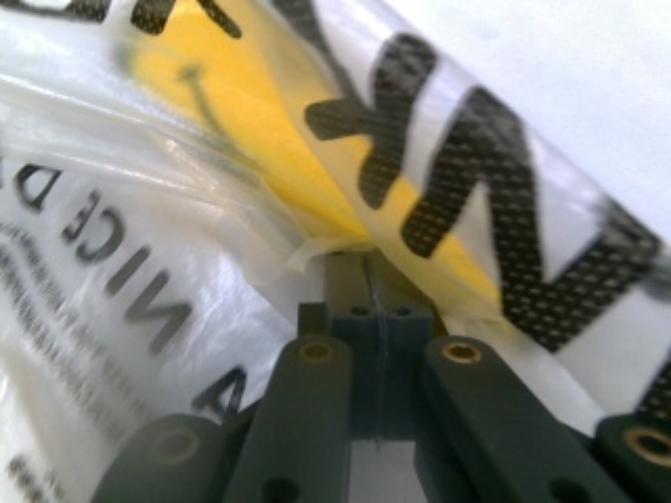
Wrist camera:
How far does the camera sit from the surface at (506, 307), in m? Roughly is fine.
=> about 0.10 m
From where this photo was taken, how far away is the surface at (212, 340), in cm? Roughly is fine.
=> about 13 cm
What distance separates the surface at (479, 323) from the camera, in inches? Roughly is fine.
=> about 4 in
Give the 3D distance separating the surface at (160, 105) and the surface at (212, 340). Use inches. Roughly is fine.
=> about 3 in
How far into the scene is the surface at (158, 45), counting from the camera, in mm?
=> about 142 mm
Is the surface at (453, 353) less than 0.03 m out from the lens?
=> no
